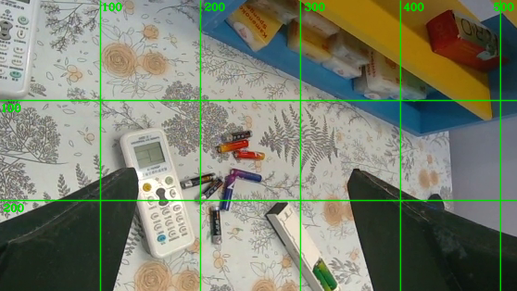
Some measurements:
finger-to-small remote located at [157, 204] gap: 9.5 inches.
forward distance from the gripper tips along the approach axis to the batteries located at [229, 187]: 5.9 inches.
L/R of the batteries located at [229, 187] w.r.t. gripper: Left.
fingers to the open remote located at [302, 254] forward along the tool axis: 3.9 inches.
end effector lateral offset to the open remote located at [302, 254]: 2.8 inches right.
